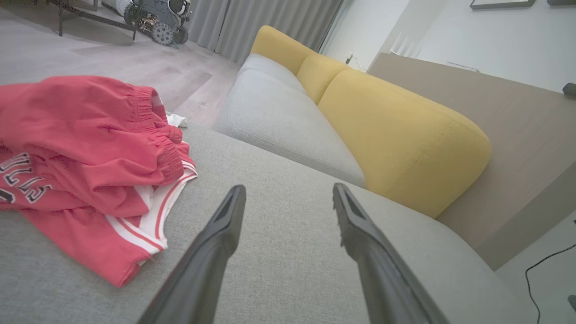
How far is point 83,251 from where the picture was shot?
0.172m

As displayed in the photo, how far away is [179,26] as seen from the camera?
249.3cm

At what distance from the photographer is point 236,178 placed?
35.7 cm

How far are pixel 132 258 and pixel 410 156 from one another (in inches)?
31.17

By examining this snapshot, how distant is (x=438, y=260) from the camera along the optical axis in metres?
0.445

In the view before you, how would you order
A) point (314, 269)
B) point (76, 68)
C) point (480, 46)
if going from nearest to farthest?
point (314, 269) → point (76, 68) → point (480, 46)

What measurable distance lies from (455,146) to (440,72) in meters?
0.688

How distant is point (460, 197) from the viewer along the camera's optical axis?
0.833 metres

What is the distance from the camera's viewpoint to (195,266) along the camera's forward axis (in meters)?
0.065

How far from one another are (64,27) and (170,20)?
114.3cm

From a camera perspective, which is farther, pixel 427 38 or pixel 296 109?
pixel 427 38

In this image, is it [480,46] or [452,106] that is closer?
[452,106]

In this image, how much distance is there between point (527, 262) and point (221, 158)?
1128mm

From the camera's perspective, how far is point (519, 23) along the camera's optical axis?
42.97 inches

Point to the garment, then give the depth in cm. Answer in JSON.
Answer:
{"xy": [86, 153], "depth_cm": 18.9}

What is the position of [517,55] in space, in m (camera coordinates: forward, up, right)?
(1.061, 0.606, 1.187)

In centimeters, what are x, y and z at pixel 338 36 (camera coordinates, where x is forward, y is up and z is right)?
(279.0, 174.2, 64.3)

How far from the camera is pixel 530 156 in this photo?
679mm
